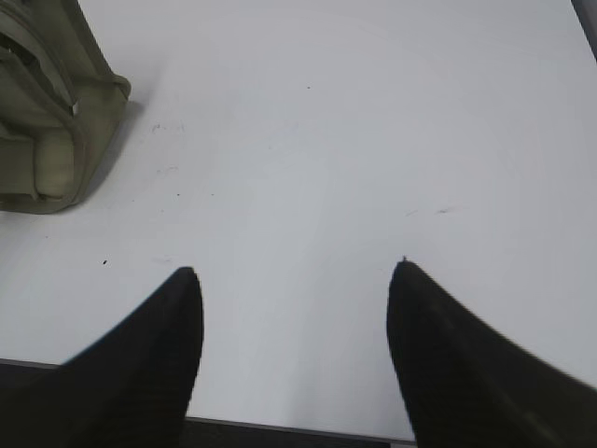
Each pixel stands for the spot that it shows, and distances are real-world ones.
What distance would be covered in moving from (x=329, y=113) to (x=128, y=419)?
0.387 m

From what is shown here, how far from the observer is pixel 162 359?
90mm

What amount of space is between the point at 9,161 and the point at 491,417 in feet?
1.260

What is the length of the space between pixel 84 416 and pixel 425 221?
333mm

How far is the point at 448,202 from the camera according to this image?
37.7cm

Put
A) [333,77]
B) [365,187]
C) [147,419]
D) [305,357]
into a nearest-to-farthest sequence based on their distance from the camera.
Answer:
[147,419], [305,357], [365,187], [333,77]

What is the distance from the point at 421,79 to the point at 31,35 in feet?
1.102

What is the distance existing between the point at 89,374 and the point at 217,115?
38.3 cm

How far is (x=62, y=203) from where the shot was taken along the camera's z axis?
1.211ft

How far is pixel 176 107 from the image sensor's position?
44.2 centimetres

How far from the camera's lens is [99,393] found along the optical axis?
68mm

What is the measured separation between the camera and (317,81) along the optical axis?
45.9 centimetres

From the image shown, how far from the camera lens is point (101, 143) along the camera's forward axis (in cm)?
39.5

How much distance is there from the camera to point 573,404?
6.3 centimetres

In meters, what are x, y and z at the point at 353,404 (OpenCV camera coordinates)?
(0.033, 0.125, 0.292)

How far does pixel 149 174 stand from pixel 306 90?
17.1 centimetres

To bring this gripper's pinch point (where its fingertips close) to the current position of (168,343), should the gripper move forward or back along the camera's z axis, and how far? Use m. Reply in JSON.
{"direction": "back", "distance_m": 0.028}

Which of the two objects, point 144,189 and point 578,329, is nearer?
point 578,329

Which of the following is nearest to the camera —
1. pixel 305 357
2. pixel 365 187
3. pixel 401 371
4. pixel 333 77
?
pixel 401 371

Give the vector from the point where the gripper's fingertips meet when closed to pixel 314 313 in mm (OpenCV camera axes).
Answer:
(11, 50, 205)

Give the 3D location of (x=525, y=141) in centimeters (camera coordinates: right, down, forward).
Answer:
(20.1, -5.9, 41.3)

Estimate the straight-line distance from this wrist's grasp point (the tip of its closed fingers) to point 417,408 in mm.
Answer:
38

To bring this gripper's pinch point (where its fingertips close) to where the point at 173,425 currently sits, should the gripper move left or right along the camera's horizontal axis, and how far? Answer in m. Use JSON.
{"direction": "left", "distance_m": 0.026}

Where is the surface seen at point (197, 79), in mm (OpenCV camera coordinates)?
(-104, -128, 463)

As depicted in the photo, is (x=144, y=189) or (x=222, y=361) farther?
(x=144, y=189)

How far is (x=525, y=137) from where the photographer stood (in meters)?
0.415
